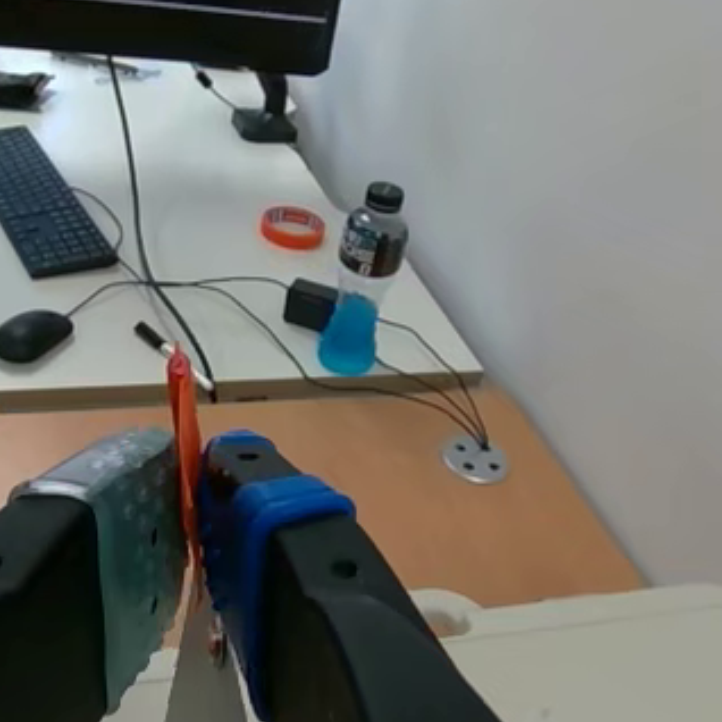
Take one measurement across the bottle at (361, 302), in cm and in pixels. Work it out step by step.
Actual size ≈ 22.1 cm
Opposite edges: (347, 373), (387, 184)
Apparent size = √((387 - 347)² + (373 - 184)²) = 193 px
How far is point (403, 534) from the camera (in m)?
0.863
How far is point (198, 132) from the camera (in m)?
1.471
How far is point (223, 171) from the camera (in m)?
1.371
